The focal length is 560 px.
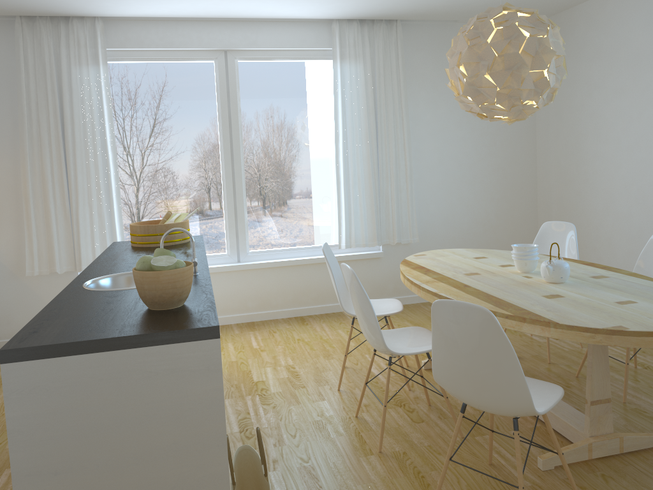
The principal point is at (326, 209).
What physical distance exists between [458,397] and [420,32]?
4.00 meters

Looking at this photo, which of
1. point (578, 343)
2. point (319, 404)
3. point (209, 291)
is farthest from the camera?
point (578, 343)

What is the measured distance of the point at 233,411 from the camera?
330cm

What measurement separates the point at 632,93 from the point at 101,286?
13.6ft

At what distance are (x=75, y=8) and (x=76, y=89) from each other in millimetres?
637

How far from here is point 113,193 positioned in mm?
4760

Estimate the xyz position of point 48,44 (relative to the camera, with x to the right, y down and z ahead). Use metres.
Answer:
(-2.26, -1.34, 4.58)

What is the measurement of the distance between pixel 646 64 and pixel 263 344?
3.68 meters

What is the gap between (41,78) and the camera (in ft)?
15.1

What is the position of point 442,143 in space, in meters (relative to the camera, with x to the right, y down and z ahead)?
(1.14, -0.64, 5.51)

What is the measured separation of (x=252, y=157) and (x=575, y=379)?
3.18 meters

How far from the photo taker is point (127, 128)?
4.91m

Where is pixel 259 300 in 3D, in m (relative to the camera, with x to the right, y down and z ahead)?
(-0.61, 0.84, 5.19)

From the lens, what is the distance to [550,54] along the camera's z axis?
111 inches

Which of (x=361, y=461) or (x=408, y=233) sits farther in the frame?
(x=408, y=233)

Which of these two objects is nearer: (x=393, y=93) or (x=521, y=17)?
(x=521, y=17)

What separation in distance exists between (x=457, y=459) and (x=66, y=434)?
70.8 inches

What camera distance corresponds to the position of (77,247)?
4.68 metres

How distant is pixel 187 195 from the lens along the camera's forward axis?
507 centimetres

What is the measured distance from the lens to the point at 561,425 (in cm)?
281

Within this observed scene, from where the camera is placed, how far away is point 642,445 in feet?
8.66

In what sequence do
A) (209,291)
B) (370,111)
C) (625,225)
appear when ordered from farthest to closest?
(370,111)
(625,225)
(209,291)

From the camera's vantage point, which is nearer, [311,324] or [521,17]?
[521,17]
